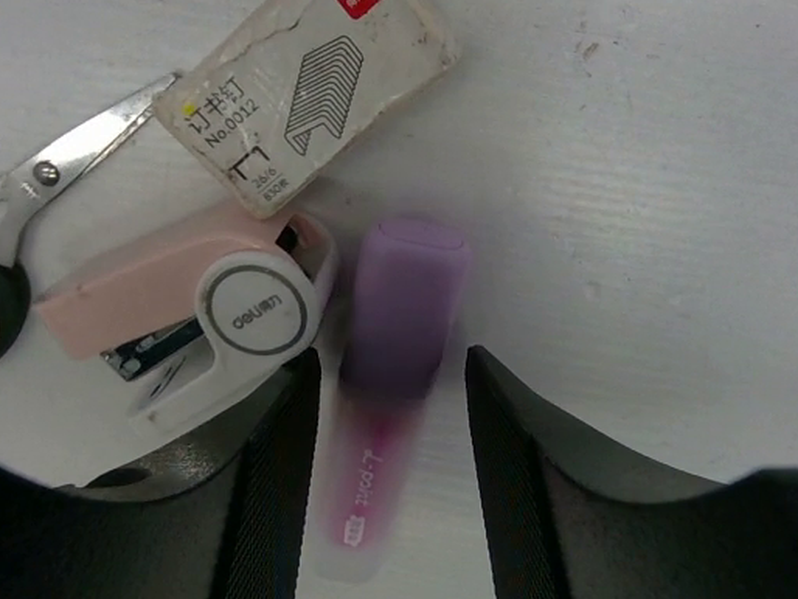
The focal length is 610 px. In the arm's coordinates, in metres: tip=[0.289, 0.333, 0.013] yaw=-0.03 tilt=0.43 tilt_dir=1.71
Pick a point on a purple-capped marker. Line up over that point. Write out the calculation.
Purple-capped marker: pixel (395, 357)
Going straight down, the gripper lands at: (393, 346)
Gap right in the picture ≈ 0.001 m
Gap up in the picture ≈ 0.004 m
Picture right, in the arm's axes = (cos(yaw), sin(yaw)) = (cos(-0.03), sin(-0.03)) = (1.000, -0.030)
Picture up, in the arm's axes = (-sin(yaw), cos(yaw)) = (0.030, 1.000)
Move = gap right × picture right + gap up × picture up = 0.001 × (1.000, -0.030) + 0.004 × (0.030, 1.000) = (0.001, 0.004) m
Goal = tip + move = (0.289, 0.333) + (0.001, 0.004) = (0.290, 0.337) m
Distance to move = √(0.001² + 0.004²) = 0.004 m
Already lined up (within 0.02 m)? 0.004 < 0.02, so yes
